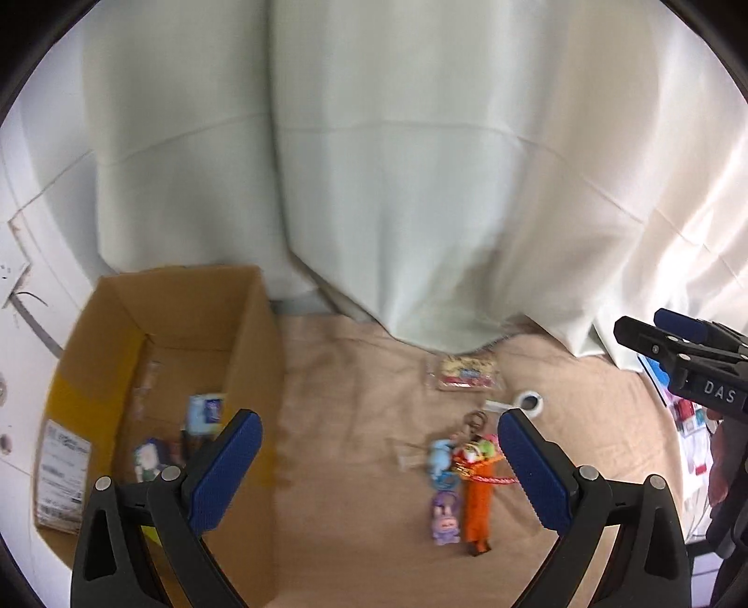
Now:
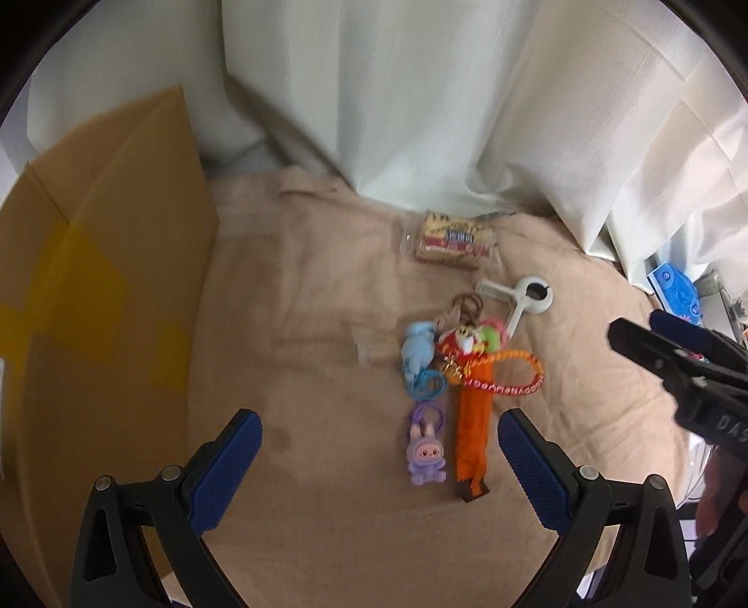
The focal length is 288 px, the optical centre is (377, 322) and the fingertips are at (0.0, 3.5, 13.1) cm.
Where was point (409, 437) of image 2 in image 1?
[433, 515]
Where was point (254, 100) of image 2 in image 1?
[312, 271]
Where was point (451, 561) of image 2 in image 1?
[465, 598]
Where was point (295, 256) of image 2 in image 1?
[349, 390]
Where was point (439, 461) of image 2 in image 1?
[454, 530]
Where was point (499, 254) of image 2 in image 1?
[500, 377]
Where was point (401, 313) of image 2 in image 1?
[428, 431]
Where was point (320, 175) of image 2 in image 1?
[363, 322]
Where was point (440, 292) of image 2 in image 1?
[455, 413]
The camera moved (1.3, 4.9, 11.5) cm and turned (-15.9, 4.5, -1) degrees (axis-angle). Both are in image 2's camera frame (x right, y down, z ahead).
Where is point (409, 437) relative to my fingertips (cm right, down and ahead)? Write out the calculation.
In image 1: (433, 515)
Lens distortion: too large to triangulate
Depth by eye ≈ 22.5 cm
Right of the camera ≈ 2.7 cm
Down from the camera ≈ 9.6 cm
From the fingertips = (right, down, depth) - fingertips = (2.7, 9.6, 22.5) - (0.0, 3.5, 13.1) = (2.7, 6.1, 9.4) cm
Between the fingers? no
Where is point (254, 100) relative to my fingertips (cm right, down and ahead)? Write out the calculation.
In image 1: (312, 271)
Lens distortion: too large to triangulate
Depth by eye ≈ 17.8 cm
Right of the camera ≈ -10.8 cm
Down from the camera ≈ -19.5 cm
From the fingertips = (right, down, depth) - fingertips = (-10.8, -19.5, 17.8) - (0.0, 3.5, 13.1) = (-10.8, -23.0, 4.7) cm
Between the fingers? no
